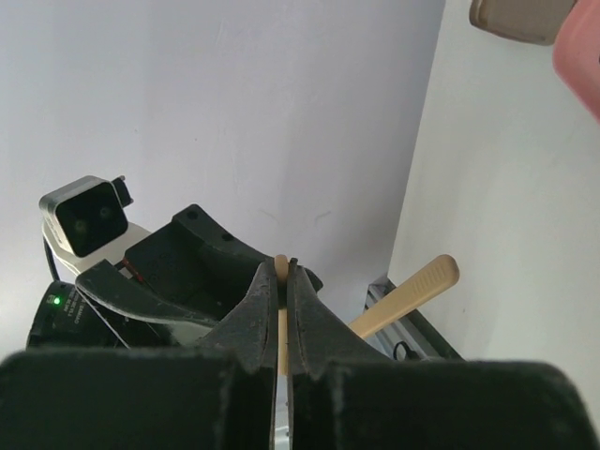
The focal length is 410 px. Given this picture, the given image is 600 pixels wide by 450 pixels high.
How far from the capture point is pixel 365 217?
0.746 meters

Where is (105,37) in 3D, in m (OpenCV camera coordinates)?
(-0.301, -0.291, 0.611)

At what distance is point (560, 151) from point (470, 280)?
172 millimetres

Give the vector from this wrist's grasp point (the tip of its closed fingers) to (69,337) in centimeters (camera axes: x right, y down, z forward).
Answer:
(-15.9, 6.3, 13.3)

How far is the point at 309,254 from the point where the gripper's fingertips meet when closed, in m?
0.605

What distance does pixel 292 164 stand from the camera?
27.73 inches

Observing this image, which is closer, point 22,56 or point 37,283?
point 22,56

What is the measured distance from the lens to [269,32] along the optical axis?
0.643 m

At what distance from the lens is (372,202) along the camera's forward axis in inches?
29.16

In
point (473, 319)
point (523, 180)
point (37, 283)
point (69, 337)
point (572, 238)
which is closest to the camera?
point (69, 337)

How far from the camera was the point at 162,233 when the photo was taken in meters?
0.270

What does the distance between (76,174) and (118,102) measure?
0.140m

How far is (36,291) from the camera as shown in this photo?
70.0 cm

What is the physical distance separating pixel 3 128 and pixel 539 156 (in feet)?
2.438

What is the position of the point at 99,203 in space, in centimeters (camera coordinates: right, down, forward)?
(-13.2, -1.4, 26.1)

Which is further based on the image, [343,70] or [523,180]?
[343,70]

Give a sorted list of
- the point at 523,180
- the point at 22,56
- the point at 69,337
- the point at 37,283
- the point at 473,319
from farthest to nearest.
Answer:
1. the point at 37,283
2. the point at 22,56
3. the point at 473,319
4. the point at 523,180
5. the point at 69,337

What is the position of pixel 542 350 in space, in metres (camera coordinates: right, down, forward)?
(0.209, 0.108, 0.352)

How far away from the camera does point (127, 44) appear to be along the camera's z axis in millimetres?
618

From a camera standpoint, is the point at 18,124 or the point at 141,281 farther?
the point at 18,124

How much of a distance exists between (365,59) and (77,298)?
1.877 ft

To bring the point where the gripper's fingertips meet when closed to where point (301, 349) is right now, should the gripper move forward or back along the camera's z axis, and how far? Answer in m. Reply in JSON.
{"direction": "back", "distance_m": 0.074}

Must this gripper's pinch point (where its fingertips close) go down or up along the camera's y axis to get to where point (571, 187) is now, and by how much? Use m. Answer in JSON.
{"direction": "up", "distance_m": 0.049}

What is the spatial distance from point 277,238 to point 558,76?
49.1cm

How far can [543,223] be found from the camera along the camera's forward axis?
1.208 ft

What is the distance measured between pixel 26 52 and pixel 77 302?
0.514 metres

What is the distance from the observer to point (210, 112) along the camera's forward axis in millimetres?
663
